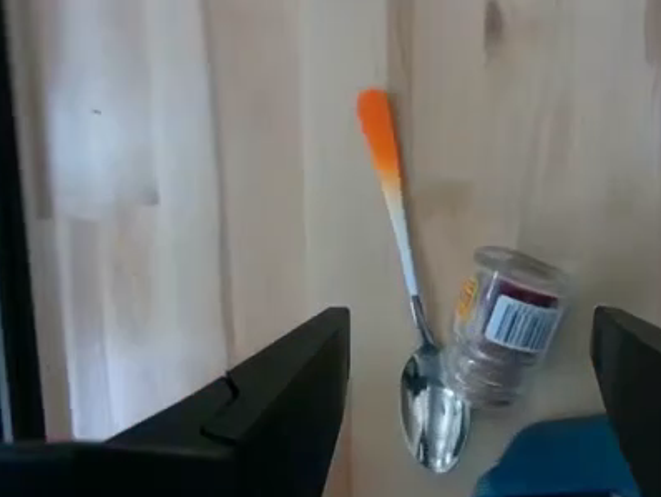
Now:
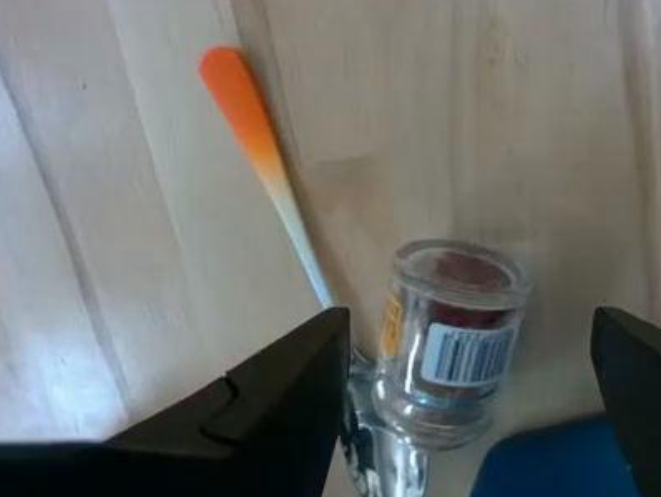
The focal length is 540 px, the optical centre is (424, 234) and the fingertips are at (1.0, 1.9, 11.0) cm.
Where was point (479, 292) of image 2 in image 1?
[537, 278]
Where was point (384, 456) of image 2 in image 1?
[437, 412]
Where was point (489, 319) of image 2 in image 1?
[540, 301]
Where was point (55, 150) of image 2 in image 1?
[232, 147]
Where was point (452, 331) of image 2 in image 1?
[514, 303]
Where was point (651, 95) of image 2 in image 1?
out of view
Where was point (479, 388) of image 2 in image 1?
[525, 354]
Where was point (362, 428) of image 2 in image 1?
[421, 389]
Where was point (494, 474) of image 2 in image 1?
[519, 451]
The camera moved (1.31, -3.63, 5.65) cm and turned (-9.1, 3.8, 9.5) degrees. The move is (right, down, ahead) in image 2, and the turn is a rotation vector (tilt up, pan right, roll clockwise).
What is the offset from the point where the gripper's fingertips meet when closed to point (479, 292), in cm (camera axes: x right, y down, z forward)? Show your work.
Match in image 1: (537, 278)
Lens distortion: small
With the camera's turn undone = (537, 278) rotated by (9.1, -3.8, -9.5) degrees = (499, 176)
Parallax in y = 176 - 292 = -116 px
Pixels from centre = 176 - 234 = -58 px
Depth = (focal length × move down - pixels from centre × move ahead) / parallax = (540 × (-3.63) - (-58) × 5.65) / (-116) = (-1960.2 - (-327.7)) / (-116) = -1632.5 / (-116) = 14.1 cm
Right of the camera = (x - centre x) × depth / focal length = (479 - 424) × 14.1 / 540 = 1.4 cm
Down from the camera = (y - centre y) × depth / focal length = (292 - 234) × 14.1 / 540 = 1.5 cm
From the fingertips = (right, down, depth) - fingertips = (1.4, 1.5, 14.1) - (1.0, 1.9, 11.0) = (0.4, -0.4, 3.1) cm
Would the fingertips close on that exact spot? no
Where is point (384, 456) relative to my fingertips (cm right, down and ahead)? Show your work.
Match in image 1: (437, 412)
Lens distortion: small
With the camera's turn undone = (437, 412) rotated by (9.1, -3.8, -9.5) degrees = (423, 320)
Parallax in y = 320 - 456 = -136 px
Pixels from centre = 320 - 234 = 86 px
Depth = (focal length × move down - pixels from centre × move ahead) / parallax = (540 × (-3.63) - 86 × 5.65) / (-136) = (-1960.2 - 485.9) / (-136) = -2446.1 / (-136) = 18.0 cm
Right of the camera = (x - centre x) × depth / focal length = (384 - 424) × 18.0 / 540 = -1.3 cm
Down from the camera = (y - centre y) × depth / focal length = (456 - 234) × 18.0 / 540 = 7.4 cm
From the fingertips = (right, down, depth) - fingertips = (-1.3, 7.4, 18.0) - (1.0, 1.9, 11.0) = (-2.3, 5.5, 7.0) cm
Would the fingertips close on that exact spot? no
